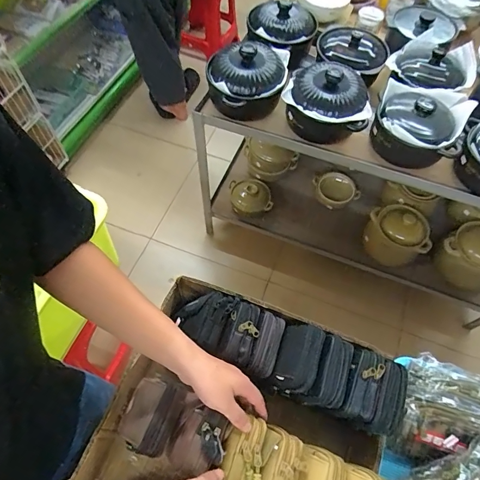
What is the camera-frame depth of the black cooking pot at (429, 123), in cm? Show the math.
Edges: (371, 124), (458, 151)
Physical size across the view ≈ 25.8 cm
Size in pixels = sqrt((458 - 371)^2 + (151 - 124)^2) = 91 px
Focal length ≈ 360 px
Depth = focal length * physical size / size in pixels = 360 * 25.8 / 91 = 102.1 cm
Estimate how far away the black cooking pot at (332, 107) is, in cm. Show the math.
Edges: (281, 97), (369, 97)
Physical size across the view ≈ 25.1 cm
Size in pixels = 369 - 281 = 88 px
Depth = focal length * physical size / size in pixels = 360 * 25.1 / 88 = 102.7 cm
